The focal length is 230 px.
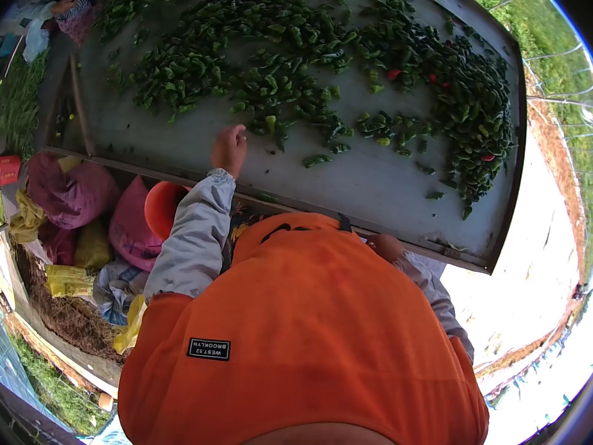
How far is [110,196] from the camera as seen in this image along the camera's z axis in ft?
3.46

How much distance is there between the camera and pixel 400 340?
7.22 inches

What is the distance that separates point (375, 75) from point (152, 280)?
2.305 ft

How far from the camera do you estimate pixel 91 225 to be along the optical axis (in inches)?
44.34

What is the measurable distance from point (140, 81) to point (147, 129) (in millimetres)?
166

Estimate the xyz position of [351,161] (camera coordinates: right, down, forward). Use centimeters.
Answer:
(14.6, -15.8, 57.1)

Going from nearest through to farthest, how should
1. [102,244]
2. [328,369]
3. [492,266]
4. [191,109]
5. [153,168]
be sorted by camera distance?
[328,369], [191,109], [153,168], [492,266], [102,244]

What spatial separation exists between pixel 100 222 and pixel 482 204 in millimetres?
2086

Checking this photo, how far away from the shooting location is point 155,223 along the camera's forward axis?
94.2 cm

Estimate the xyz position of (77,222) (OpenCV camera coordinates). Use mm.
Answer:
(-1281, 3, 870)

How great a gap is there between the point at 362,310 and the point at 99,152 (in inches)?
32.96

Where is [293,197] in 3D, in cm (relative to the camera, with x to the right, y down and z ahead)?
(-0.8, -6.5, 58.8)

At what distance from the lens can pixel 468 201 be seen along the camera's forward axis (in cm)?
61.7

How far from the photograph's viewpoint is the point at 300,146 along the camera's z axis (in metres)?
0.55

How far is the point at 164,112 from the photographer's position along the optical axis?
50.2 centimetres

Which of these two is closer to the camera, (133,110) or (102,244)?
(133,110)

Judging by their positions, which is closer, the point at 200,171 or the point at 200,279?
the point at 200,279

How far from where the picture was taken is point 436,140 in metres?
0.57

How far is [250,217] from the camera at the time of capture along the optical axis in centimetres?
60.8

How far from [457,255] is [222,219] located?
0.78 metres

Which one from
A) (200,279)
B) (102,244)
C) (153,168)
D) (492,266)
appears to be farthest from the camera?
(102,244)

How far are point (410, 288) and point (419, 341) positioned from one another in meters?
0.07

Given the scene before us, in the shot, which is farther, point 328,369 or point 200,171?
point 200,171
